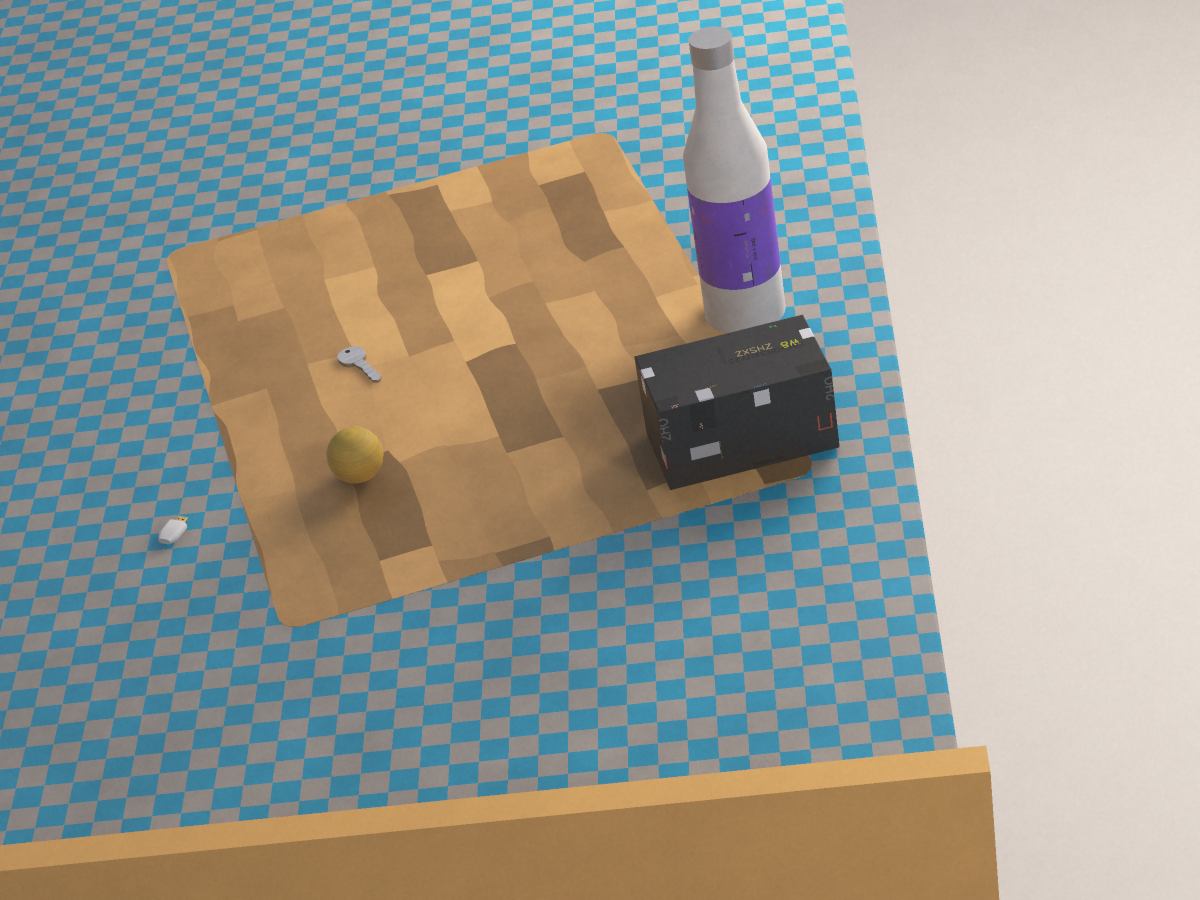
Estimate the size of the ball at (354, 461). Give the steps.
True size ≈ 3.9 cm
Opposite edges: (354, 427), (354, 483)
Size in the image = 483 - 427 = 56 px
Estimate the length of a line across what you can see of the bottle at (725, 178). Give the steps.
True size ≈ 5.9 cm
Opposite edges: (687, 184), (769, 173)
Size in the image = √((769 - 687)² + (184 - 173)²) = 83 px
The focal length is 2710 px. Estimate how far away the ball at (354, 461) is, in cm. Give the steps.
Depth = focal length × true size / size in the image = 2710 × 3.9 / 56 = 188.7 cm
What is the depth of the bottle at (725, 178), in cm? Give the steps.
Depth = focal length × true size / size in the image = 2710 × 5.9 / 83 = 192.6 cm
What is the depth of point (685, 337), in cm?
198.6
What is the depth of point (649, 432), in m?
1.882
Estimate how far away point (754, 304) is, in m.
1.964
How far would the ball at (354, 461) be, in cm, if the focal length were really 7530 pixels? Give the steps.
Depth = focal length × true size / size in the image = 7530 × 3.9 / 56 = 524.4 cm
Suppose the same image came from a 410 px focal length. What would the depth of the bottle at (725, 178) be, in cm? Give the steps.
Depth = focal length × true size / size in the image = 410 × 5.9 / 83 = 29.1 cm
